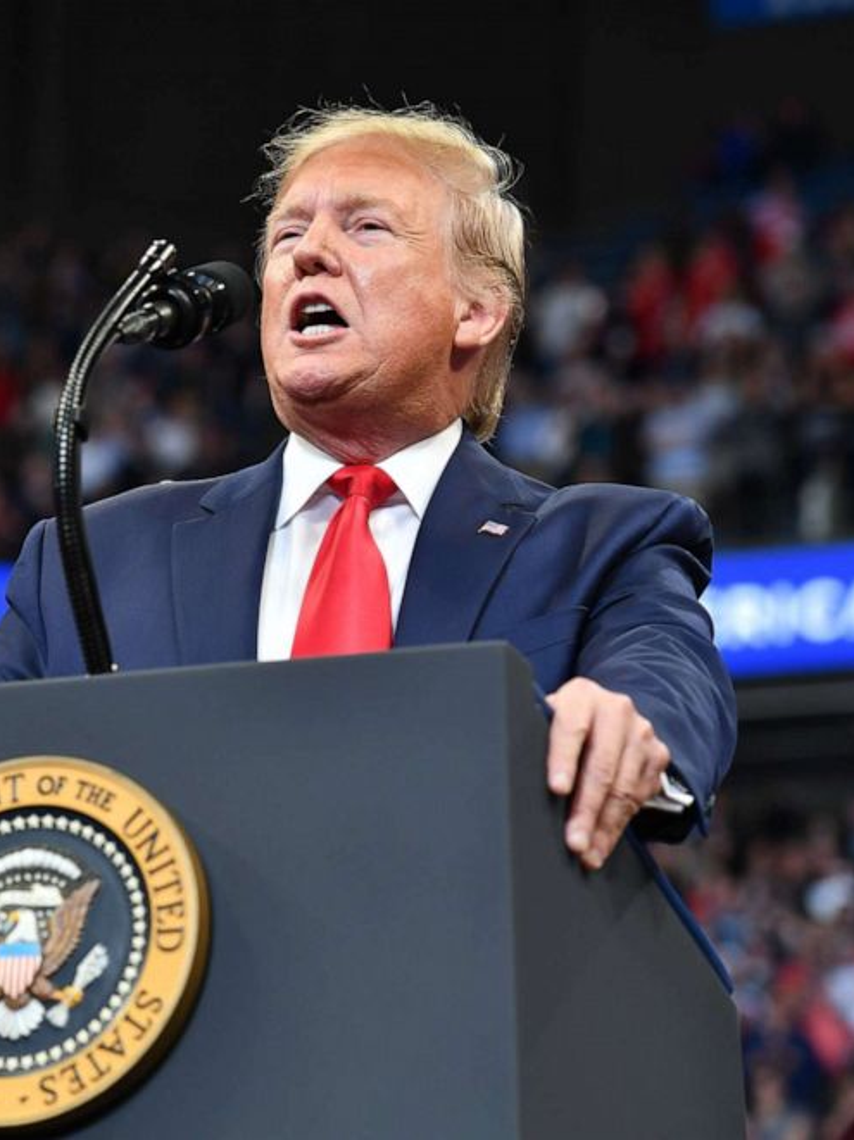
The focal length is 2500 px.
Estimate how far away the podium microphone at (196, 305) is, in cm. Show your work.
Edges: (117, 336), (254, 279)
Actual size across the line of sight ≈ 11.0 cm
Apparent size = √((254 - 117)² + (336 - 279)²) = 148 px
Depth = focal length × actual size / apparent size = 2500 × 11.0 / 148 = 185.8 cm
